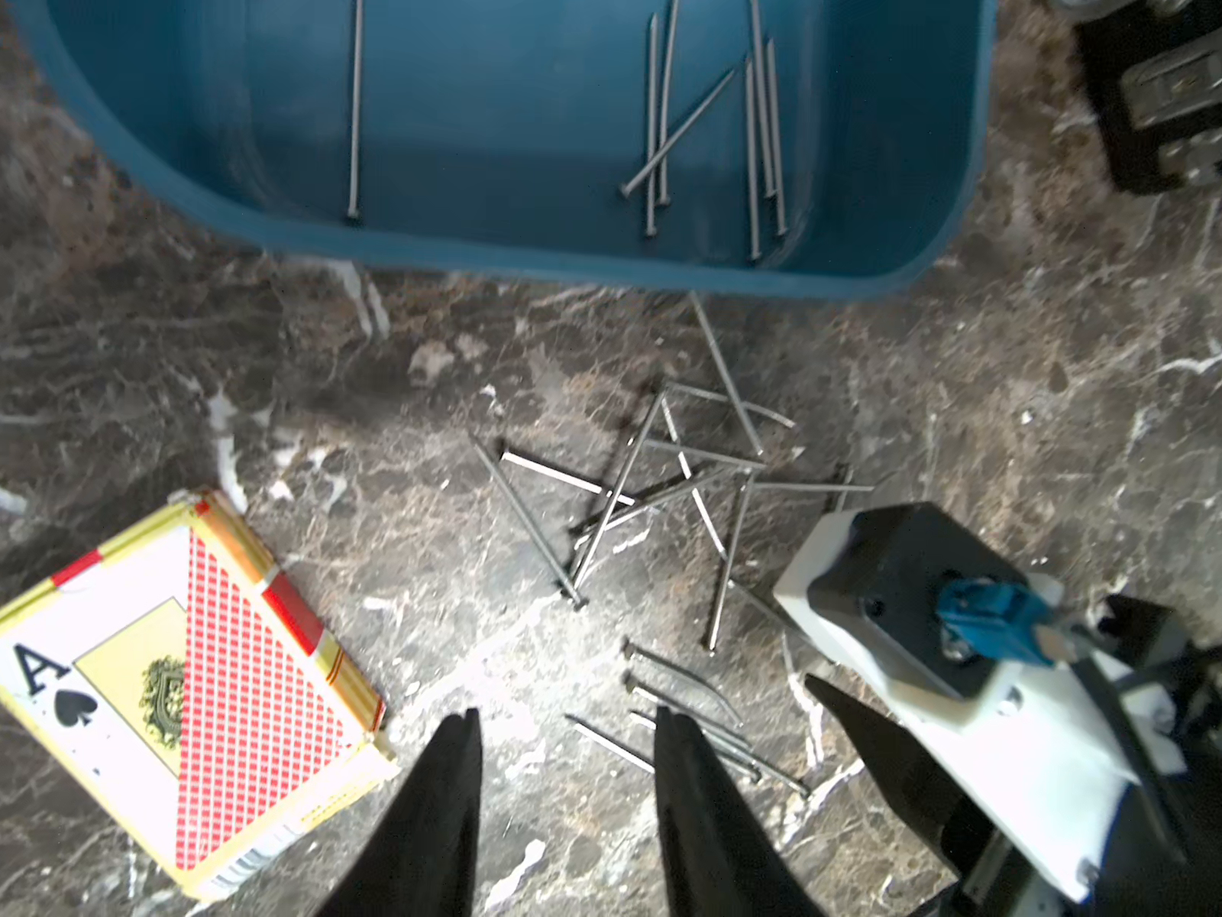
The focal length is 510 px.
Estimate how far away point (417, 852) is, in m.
0.063
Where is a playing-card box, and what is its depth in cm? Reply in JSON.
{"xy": [163, 660], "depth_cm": 14.8}
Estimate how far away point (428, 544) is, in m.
0.187
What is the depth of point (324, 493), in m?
0.174
